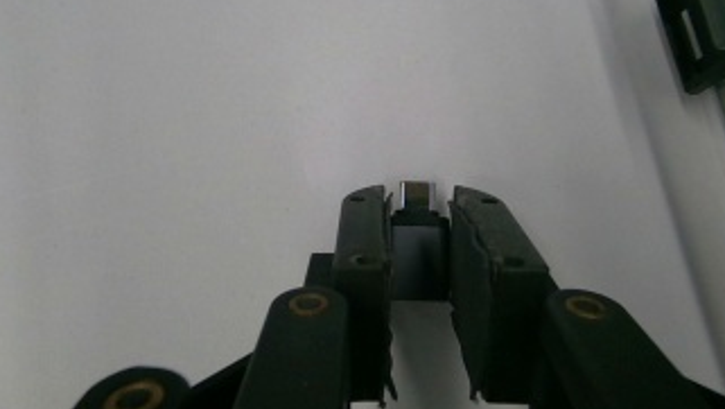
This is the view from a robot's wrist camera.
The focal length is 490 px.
Operator: What's the depth of point (493, 315) in this frame? Use cm. Return JSON.
Robot: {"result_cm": 6.9}
Operator: What's the distance from my viewpoint to point (206, 202)? Use cm. Return JSON.
Robot: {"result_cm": 12.2}
Operator: Find which of point (543, 267) and point (333, 134) lies farther from the camera. Return JSON.
Robot: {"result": "point (333, 134)"}
Operator: Estimate how far from the lens point (166, 123) is. Use cm. Return JSON.
Robot: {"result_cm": 12.7}
